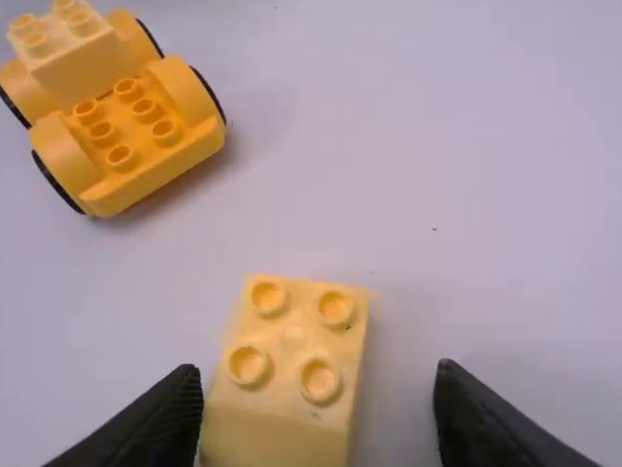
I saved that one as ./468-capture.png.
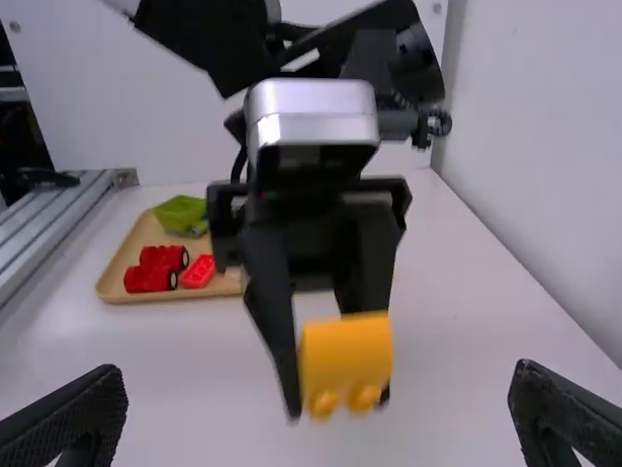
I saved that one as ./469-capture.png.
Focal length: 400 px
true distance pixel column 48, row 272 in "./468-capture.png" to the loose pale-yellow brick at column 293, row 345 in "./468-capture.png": 100 millimetres.
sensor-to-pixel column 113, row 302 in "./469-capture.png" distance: 498 millimetres.
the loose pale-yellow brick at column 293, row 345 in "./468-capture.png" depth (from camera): 89 millimetres.
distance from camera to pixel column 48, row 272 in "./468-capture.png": 137 millimetres.
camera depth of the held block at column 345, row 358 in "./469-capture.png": 140 millimetres.
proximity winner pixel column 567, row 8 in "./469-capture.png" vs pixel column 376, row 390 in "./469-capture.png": Pixel column 376, row 390 in "./469-capture.png".
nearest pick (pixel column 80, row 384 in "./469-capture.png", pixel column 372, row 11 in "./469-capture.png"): Pixel column 80, row 384 in "./469-capture.png".
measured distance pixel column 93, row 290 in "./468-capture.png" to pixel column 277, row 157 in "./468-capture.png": 79 millimetres.
